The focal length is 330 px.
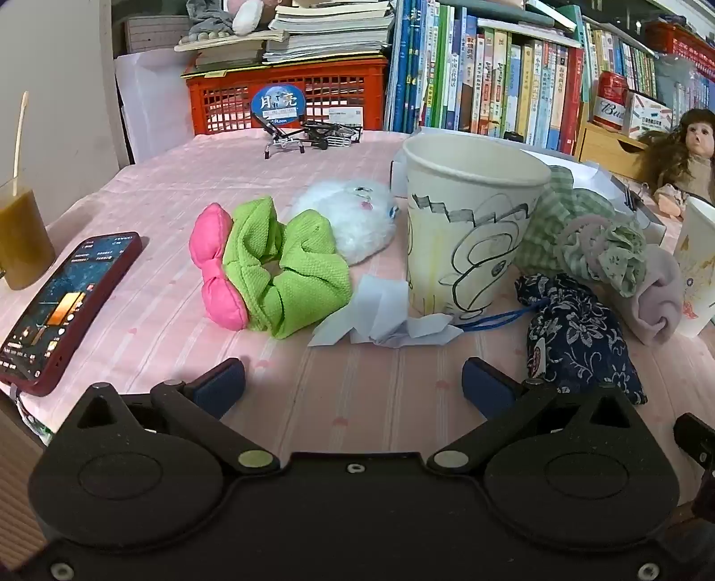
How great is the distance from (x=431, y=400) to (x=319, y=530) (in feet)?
0.35

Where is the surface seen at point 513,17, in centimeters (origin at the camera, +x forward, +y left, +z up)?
(39.8, -27.8, 46.6)

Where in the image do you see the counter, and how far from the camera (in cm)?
(358, 402), 14.2 cm

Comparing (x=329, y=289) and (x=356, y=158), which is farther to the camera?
(x=356, y=158)

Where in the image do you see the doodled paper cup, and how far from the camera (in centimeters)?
[469,224], 14.0 centimeters

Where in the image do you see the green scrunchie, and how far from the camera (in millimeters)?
(286, 273), 168 millimeters

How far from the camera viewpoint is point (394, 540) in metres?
0.04

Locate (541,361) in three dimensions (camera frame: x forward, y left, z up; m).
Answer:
(0.133, -0.085, -0.037)

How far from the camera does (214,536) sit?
3.8 centimetres

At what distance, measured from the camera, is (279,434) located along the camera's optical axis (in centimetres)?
12.8

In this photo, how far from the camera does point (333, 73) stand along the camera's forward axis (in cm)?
47.6

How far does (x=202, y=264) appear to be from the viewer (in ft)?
0.51

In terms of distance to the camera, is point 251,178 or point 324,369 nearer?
point 324,369

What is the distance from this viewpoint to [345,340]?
0.17 m

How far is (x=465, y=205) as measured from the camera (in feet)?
0.44

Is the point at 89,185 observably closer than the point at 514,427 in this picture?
No

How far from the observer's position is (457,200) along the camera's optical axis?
13.5 centimetres

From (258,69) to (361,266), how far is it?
47.1 centimetres

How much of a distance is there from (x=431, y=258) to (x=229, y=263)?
97 mm

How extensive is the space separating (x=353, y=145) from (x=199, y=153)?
0.824 ft
